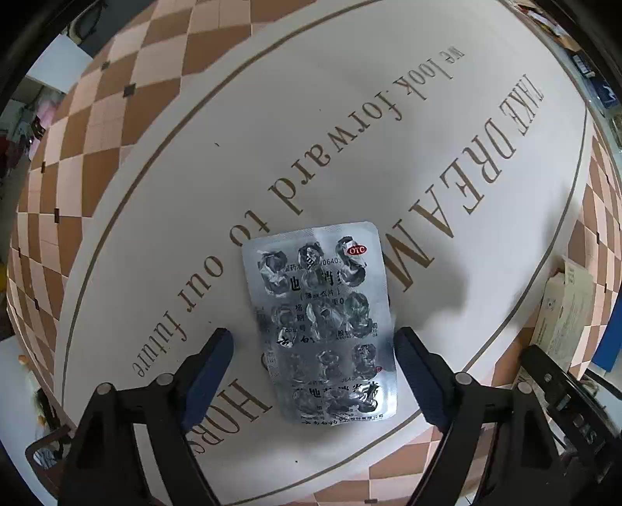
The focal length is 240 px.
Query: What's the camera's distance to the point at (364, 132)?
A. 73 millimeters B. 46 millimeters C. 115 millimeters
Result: C. 115 millimeters
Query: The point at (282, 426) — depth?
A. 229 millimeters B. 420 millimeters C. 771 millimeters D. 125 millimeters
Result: D. 125 millimeters
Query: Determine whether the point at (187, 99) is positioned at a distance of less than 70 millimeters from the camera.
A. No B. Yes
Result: A. No
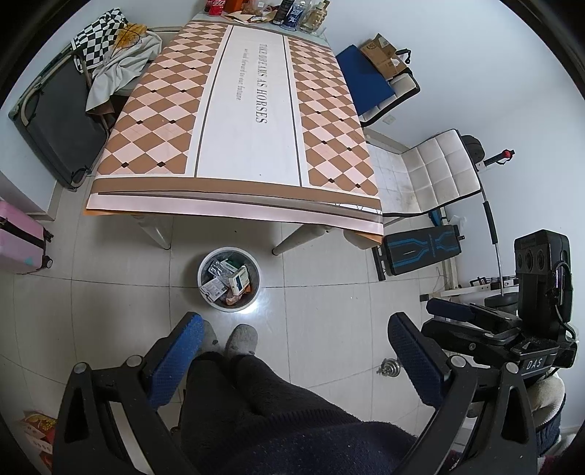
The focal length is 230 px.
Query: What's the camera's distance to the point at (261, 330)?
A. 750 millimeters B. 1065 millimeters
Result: B. 1065 millimeters
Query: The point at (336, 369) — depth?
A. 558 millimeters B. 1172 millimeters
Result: B. 1172 millimeters
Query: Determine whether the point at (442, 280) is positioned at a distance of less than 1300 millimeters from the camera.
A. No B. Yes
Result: A. No
